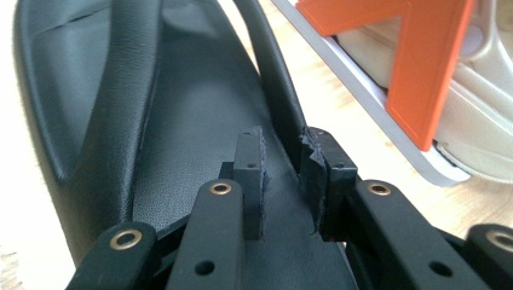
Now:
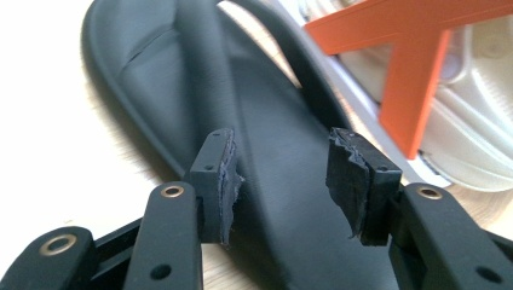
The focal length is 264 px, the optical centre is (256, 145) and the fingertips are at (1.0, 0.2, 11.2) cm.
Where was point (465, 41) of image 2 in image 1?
[490, 8]
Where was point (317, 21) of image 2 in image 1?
out of view
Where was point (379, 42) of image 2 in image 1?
[384, 17]
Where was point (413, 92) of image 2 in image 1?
[427, 73]
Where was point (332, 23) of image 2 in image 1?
out of view
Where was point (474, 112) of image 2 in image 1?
[501, 93]
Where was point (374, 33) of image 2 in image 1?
[378, 5]
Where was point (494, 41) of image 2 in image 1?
[510, 12]
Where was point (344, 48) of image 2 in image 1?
[342, 27]
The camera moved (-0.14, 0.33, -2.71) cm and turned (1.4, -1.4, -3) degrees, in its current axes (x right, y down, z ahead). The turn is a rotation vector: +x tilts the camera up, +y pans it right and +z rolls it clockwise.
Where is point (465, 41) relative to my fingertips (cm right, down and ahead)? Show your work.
Same point in image 1: (490, 8)
Lens distortion: small
Corrected for the turn = (490, 8) rotated by (-1.4, 1.4, 3) degrees = (506, 26)
Parallax in x = 506 - 465 = 41 px
Pixels from centre = 506 - 256 = 250 px
Depth = (focal length * move right - pixels from centre * move ahead) / parallax = (264 * (-0.14) - 250 * (-2.71)) / 41 = (-36.96 - (-677.5)) / 41 = 640.54 / 41 = 15.6 cm
Right of the camera: about 12.5 cm
Down from the camera: about -6.2 cm
Offset = (right, down, depth) - fingertips = (12.5, -6.2, 15.6) - (1.0, 0.2, 11.2) = (11.5, -6.4, 4.4) cm
If I closed now, would that point be between the fingertips? no
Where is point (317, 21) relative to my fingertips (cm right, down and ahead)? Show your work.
Same point in image 1: out of view, so can't triangulate
Estimated depth: about 21.7 cm
Right of the camera = (x - centre x) * depth / focal length = (317 - 256) * 21.7 / 264 = 5.0 cm
Down from the camera = (y - centre y) * depth / focal length = (21 - 145) * 21.7 / 264 = -10.2 cm
Offset = (right, down, depth) - fingertips = (5.0, -10.2, 21.7) - (1.0, 0.2, 11.2) = (4.0, -10.4, 10.5) cm
If I closed now, would that point be between the fingertips? no
